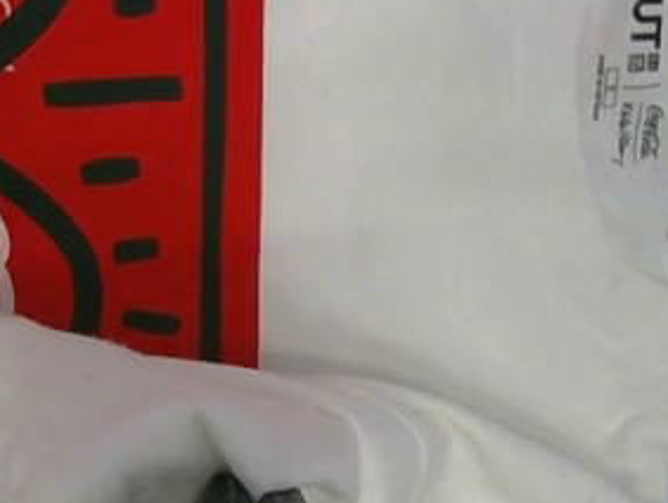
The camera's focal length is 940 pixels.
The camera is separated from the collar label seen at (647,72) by 296 mm.
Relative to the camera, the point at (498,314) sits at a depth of 299 mm.
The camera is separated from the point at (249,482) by 134 mm.
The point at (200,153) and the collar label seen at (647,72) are 139 mm apart.
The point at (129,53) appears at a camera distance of 240 mm.
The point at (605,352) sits 318 mm from the camera.
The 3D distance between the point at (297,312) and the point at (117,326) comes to 53 mm.
